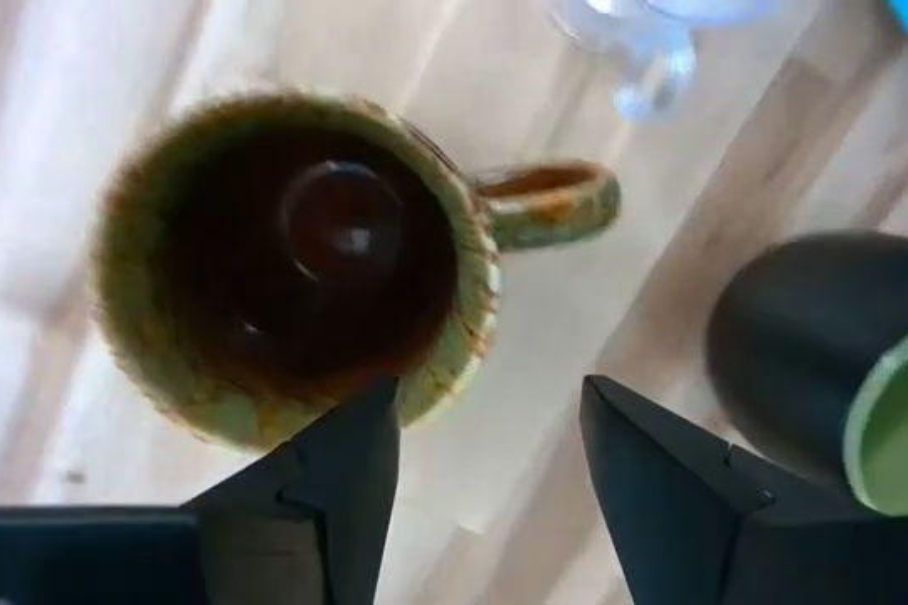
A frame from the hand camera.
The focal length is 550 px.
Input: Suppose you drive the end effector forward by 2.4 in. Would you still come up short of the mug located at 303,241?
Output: Yes
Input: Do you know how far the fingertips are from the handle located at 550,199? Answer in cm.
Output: 6.9 cm
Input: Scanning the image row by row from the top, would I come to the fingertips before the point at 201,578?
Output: Yes
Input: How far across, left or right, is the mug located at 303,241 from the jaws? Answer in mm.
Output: Left 78 mm
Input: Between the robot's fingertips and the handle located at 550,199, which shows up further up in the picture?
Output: The handle located at 550,199
